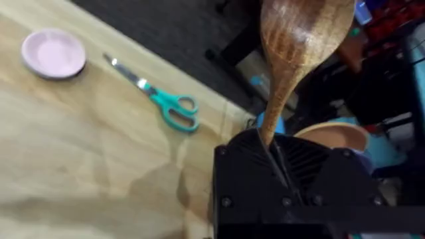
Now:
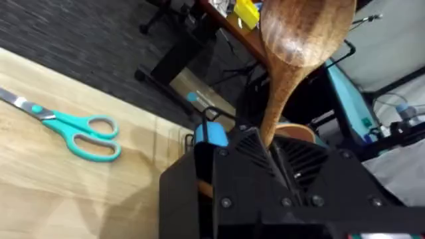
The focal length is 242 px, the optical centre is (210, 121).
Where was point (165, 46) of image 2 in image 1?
[237, 26]
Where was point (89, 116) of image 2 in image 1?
[178, 94]
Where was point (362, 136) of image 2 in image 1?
out of view
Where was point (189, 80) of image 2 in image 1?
[256, 64]
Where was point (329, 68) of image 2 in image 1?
[416, 64]
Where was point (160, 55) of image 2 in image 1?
[231, 35]
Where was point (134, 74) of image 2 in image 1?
[205, 53]
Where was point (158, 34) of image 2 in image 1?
[232, 15]
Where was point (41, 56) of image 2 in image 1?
[131, 31]
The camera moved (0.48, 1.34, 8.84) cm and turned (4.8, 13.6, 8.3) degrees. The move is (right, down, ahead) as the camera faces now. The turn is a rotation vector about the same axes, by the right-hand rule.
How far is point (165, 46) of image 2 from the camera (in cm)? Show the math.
Same point in image 1: (237, 26)
Lens distortion: small
With the camera's turn undone = (237, 26) rotated by (-4.8, -13.6, -8.3) degrees = (167, 49)
Shift in y = 49 - 46 = 3 px, too small to triangulate
Depth by eye ≈ 227.9 cm
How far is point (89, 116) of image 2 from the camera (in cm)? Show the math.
Same point in image 1: (178, 94)
Lens distortion: small
With the camera's turn undone = (178, 94) rotated by (-4.8, -13.6, -8.3) degrees = (115, 123)
Shift in x = 115 - 89 = 26 px
Pixels from centre = 115 - 210 = -95 px
Depth = (focal length * move right - pixels from centre * move ahead) / shift = (242 * 0.48 - (-95) * 8.84) / 26 = (116.16 - (-839.8)) / 26 = 955.96 / 26 = 36.8 cm
